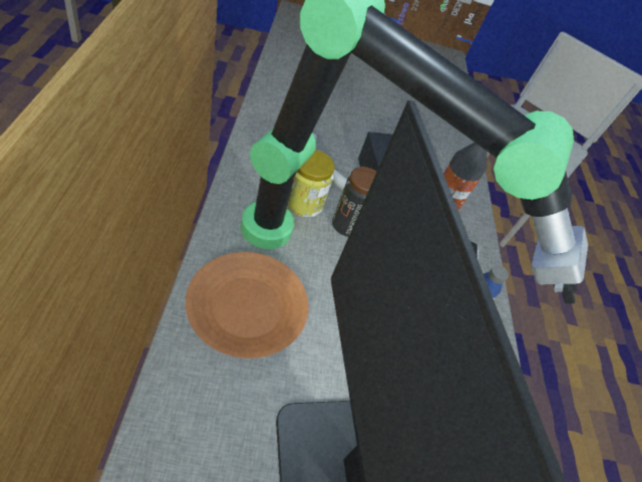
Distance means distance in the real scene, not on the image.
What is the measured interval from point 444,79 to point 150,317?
1419 millimetres

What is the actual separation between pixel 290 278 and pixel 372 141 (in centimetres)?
37.7

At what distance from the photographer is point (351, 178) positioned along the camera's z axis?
840 mm

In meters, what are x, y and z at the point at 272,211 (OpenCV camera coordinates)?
(-0.084, -0.051, 0.814)

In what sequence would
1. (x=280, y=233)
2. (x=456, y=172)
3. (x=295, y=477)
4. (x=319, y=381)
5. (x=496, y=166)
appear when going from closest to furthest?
(x=496, y=166) < (x=295, y=477) < (x=319, y=381) < (x=280, y=233) < (x=456, y=172)

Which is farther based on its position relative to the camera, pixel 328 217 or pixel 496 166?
pixel 328 217

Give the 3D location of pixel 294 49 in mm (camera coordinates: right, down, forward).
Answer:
(-75, -538, 1324)

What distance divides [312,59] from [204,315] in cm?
41.7

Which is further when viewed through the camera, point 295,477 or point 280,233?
point 280,233

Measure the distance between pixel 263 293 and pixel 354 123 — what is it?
0.565 metres

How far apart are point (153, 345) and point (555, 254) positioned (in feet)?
1.899

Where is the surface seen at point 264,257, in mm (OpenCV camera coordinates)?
(-100, 29, 830)

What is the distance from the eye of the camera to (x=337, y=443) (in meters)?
0.670

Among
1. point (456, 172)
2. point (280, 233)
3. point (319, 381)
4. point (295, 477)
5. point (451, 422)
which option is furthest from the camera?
point (456, 172)

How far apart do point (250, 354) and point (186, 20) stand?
0.949 meters

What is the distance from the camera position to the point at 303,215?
92.8cm

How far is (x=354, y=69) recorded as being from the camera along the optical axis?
1.331m

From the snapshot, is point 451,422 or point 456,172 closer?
point 451,422

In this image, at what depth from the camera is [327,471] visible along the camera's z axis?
0.644 meters

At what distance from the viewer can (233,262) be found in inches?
32.07

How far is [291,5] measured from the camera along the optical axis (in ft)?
4.871

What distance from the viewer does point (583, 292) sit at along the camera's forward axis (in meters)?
2.330

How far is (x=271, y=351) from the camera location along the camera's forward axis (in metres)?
0.723
